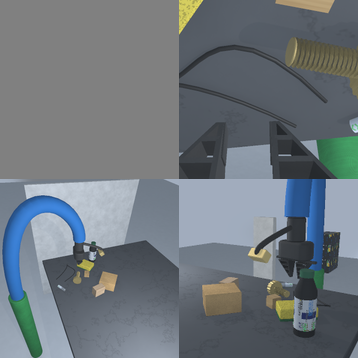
Estimate the distance between the camera and pixel (231,153). I need it in cm.
Answer:
193.6 centimeters
Estimate the distance between the camera and pixel (346,30). I need it in cm.
Answer:
18.9 centimeters
Estimate the distance between the camera and pixel (223,16). I need it in cm.
Answer:
17.7 centimeters
Estimate the distance between the camera and pixel (295,107). I need it in cm.
Answer:
26.5 centimeters
Estimate the distance between the camera and pixel (213,36). I need it in cm.
Answer:
19.0 centimeters
